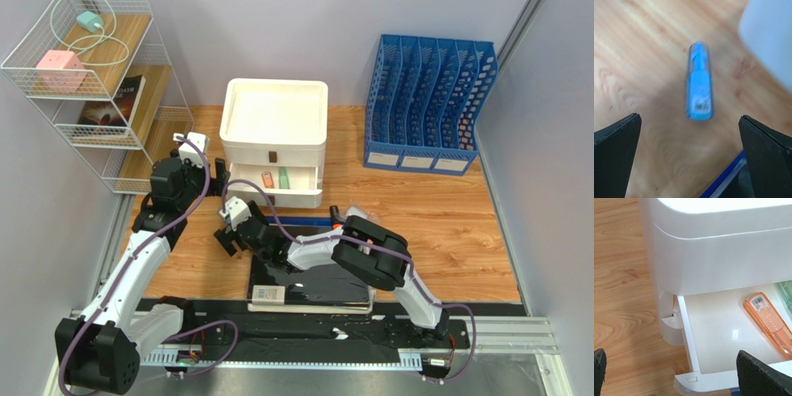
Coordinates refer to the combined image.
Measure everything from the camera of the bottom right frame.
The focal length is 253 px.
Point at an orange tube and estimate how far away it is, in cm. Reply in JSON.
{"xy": [772, 325], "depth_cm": 27.3}
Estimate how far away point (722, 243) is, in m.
0.17
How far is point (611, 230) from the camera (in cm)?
43.6
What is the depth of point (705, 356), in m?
0.27
